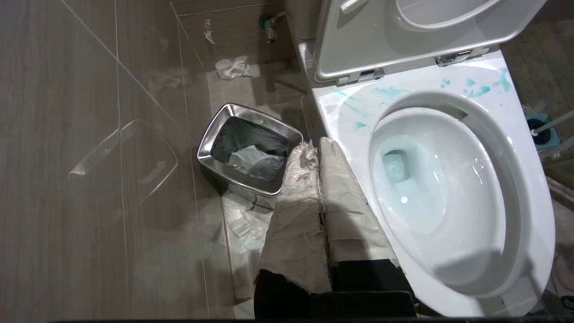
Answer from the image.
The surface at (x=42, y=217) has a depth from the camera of 225mm.
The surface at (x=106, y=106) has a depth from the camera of 346mm.
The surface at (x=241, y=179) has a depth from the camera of 645mm.
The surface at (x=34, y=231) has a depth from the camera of 216mm.
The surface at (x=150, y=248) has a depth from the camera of 395mm.
